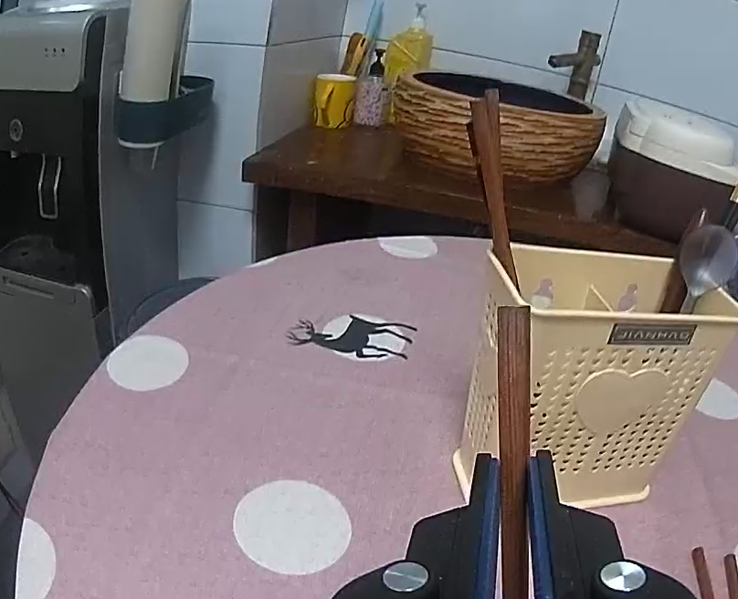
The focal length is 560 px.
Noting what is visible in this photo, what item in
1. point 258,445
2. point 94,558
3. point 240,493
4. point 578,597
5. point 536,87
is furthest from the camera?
point 536,87

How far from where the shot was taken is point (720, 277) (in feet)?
0.915

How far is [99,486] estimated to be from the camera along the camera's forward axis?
0.317m

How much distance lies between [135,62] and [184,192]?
0.354 meters

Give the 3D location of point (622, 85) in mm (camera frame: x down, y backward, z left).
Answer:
(-490, -1093, -538)

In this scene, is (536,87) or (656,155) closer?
(656,155)

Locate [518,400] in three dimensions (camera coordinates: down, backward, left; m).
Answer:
(0.021, -0.114, -0.031)

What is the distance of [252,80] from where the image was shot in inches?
35.14

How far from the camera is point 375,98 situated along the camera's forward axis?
1.109m

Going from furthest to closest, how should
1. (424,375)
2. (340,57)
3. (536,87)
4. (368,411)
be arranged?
(340,57)
(536,87)
(424,375)
(368,411)

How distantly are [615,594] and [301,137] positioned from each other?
3.416ft

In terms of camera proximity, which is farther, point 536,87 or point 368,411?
point 536,87

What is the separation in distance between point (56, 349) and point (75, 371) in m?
0.052

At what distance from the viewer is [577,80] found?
1043 mm

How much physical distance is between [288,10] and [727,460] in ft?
3.054

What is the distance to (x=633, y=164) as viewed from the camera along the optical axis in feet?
2.478

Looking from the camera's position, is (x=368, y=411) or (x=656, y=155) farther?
(x=656, y=155)

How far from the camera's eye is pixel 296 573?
0.922ft

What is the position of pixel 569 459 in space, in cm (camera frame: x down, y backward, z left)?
(9.5, -30.4, -11.5)

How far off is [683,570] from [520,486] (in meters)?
0.262

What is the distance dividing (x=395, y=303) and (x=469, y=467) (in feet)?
0.756

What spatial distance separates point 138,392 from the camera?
39.7 cm

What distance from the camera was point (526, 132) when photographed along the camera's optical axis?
31.56 inches
